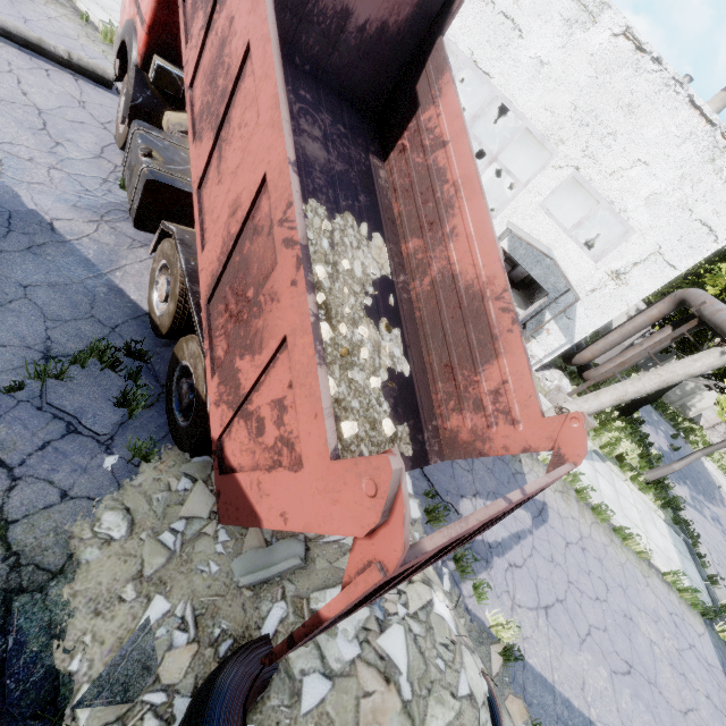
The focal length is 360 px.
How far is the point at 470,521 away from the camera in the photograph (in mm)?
2232

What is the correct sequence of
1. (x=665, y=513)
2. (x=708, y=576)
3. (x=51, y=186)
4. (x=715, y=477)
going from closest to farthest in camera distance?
(x=51, y=186)
(x=708, y=576)
(x=665, y=513)
(x=715, y=477)

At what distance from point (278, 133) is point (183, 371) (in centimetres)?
284

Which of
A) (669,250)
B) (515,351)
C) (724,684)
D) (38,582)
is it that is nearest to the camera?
(38,582)

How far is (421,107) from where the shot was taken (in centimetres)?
531

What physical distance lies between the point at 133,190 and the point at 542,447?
6.07m

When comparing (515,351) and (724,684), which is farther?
(724,684)

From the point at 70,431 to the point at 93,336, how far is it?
1.30 meters

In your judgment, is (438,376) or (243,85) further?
(438,376)

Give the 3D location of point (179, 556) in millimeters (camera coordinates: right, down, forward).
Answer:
(-1804, 1904, 3574)

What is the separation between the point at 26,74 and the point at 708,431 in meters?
47.4

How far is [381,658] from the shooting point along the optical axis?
3.33 metres

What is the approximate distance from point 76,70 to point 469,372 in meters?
9.74

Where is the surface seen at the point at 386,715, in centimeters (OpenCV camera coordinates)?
(19, 295, 304)

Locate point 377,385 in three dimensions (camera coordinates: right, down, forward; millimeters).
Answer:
(164, 256, 4203)

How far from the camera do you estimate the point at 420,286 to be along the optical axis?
206 inches

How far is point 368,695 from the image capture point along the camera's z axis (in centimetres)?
307

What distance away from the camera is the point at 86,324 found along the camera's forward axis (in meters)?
4.48

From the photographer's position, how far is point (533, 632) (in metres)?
5.95

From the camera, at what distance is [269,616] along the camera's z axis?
3.43 meters

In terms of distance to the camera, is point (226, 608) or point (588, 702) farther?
point (588, 702)

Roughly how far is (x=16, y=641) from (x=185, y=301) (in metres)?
3.24

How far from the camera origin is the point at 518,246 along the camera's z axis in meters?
12.3
